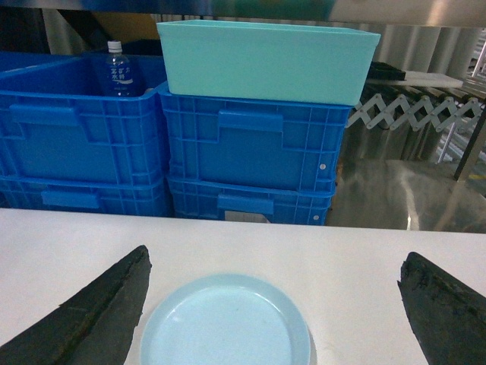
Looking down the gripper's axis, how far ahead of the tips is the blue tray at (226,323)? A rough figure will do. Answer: Roughly 16 cm ahead of the tips.
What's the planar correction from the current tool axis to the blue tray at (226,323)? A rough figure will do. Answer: You'd move 4 cm to the left and 25 cm down.
